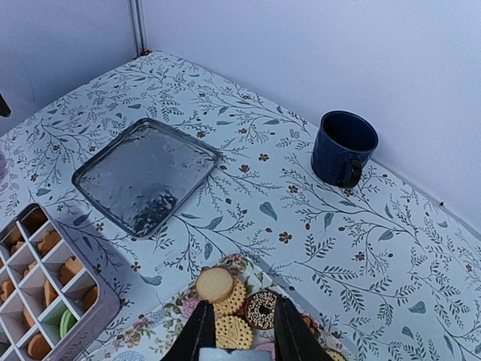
If the robot shifts sideways to the camera's right, does it go toward or away from the dark blue mug?
A: away from
B: toward
B
Turn this photo 90° to the right: does the dark blue mug end up below or above the cookie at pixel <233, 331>?
A: below
B: above
A
Is the pixel column number of the tray at pixel <143, 176> lower than that of the image's centre column?
A: yes
B: no
A
Suppose you trimmed away the left half of the picture. Would most of the tray at pixel <143, 176> remain?
A: yes
B: no
B
